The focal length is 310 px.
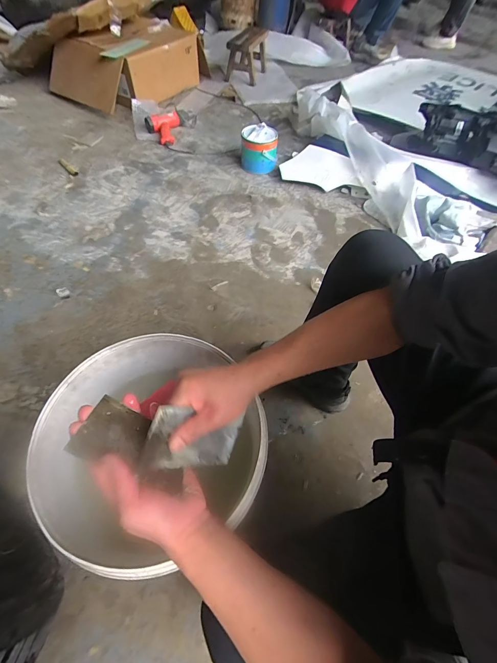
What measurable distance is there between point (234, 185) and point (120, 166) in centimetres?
55.4

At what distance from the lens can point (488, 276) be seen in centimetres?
28.9

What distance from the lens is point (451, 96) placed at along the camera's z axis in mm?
1972

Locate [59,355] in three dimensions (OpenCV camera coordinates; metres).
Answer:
(-0.545, 0.070, 0.885)

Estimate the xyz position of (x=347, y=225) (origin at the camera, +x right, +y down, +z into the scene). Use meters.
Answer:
(0.418, -0.449, 1.301)

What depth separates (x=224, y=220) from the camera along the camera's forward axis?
4.037ft

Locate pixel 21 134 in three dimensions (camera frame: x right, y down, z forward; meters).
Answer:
(-1.124, -0.975, 1.525)

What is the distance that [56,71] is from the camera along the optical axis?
167.1 centimetres

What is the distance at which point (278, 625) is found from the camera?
0.891 ft

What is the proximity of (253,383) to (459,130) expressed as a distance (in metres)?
1.74

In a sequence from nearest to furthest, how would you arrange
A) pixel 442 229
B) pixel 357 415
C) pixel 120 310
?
pixel 357 415 → pixel 120 310 → pixel 442 229

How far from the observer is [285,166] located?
1412 mm

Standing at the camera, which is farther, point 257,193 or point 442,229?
point 257,193

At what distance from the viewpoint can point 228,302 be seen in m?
1.01

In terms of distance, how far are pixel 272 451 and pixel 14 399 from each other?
684mm

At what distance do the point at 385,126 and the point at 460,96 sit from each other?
632 millimetres

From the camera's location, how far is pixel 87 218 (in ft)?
3.94

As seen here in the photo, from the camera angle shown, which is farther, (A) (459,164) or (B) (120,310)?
(A) (459,164)

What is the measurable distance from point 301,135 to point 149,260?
119.5 cm

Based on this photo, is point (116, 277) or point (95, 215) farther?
point (95, 215)

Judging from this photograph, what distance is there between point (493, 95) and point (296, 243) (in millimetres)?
1996

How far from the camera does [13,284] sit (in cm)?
100.5

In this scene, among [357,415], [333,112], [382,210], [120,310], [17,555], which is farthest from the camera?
[333,112]
